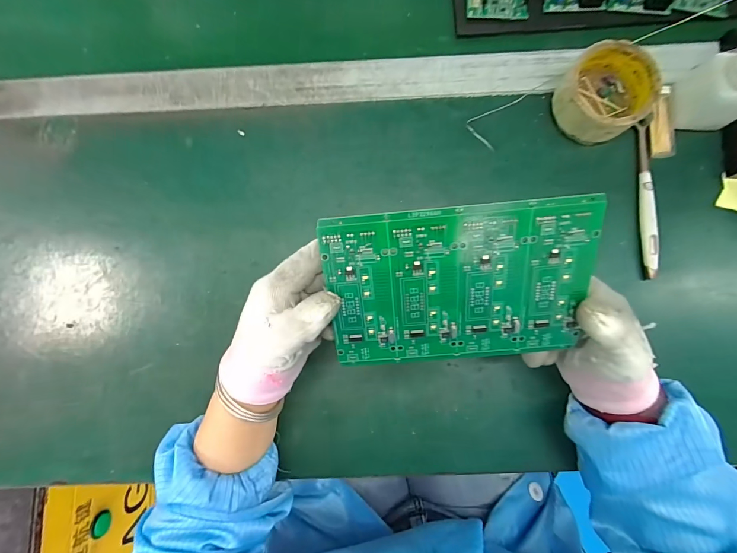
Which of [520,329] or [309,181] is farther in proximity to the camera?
[309,181]

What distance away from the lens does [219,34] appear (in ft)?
1.392

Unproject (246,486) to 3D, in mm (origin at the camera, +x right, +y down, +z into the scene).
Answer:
(-99, 172, 285)

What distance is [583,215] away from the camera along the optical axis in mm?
214

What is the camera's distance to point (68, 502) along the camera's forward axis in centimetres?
60.8

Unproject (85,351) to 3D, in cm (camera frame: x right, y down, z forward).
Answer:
(-30.3, 8.1, 37.7)

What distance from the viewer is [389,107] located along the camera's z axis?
0.384 metres

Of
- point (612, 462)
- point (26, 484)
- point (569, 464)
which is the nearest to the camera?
point (612, 462)

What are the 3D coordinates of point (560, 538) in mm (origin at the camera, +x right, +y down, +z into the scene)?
(233, 318, 415)

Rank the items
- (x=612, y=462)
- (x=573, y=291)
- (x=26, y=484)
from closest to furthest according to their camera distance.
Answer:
(x=573, y=291), (x=612, y=462), (x=26, y=484)

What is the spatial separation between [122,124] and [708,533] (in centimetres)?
68.3

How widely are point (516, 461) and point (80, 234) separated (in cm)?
52.1

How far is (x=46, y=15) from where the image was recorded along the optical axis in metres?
0.431

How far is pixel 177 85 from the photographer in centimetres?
40.4

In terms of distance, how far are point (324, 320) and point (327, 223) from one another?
0.212 feet

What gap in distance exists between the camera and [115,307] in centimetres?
38.1

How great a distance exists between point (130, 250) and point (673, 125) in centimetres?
60.4

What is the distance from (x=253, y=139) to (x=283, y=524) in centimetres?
47.6

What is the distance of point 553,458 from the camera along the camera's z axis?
0.336m

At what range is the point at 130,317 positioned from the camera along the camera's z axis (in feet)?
1.243

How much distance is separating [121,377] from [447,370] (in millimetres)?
344

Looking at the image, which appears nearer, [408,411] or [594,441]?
[594,441]

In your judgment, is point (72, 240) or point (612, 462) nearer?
point (612, 462)
